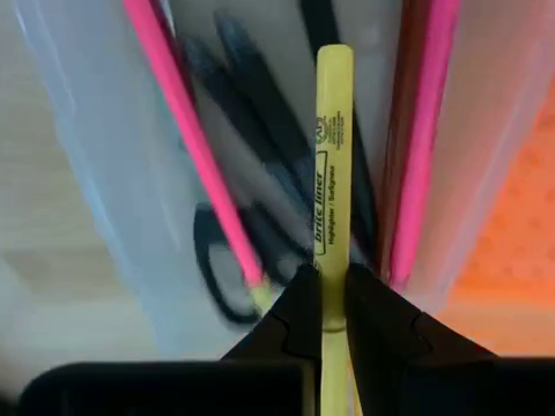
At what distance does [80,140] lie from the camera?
0.153 m

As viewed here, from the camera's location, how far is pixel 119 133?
151mm

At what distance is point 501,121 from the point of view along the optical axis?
0.145m

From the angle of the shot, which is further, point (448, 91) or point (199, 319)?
point (199, 319)

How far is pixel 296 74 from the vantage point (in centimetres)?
13.1

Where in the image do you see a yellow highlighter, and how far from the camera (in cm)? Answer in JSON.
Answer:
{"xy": [331, 163], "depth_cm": 8.9}

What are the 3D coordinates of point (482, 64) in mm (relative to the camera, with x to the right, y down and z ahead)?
(73, -51, 130)

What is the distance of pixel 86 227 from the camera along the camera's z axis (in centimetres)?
18.5

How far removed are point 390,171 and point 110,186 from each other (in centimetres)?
12.1

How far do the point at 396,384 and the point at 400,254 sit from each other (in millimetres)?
115

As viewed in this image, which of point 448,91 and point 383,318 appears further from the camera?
point 448,91

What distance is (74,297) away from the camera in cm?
22.4

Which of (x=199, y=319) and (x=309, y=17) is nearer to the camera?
(x=309, y=17)

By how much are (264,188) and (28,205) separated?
0.111 m

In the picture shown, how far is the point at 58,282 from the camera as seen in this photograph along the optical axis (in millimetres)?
215

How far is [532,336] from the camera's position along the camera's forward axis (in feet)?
0.845

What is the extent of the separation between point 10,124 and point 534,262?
26.1 centimetres

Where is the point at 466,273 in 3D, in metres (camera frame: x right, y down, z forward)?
(0.108, 0.037, 0.208)
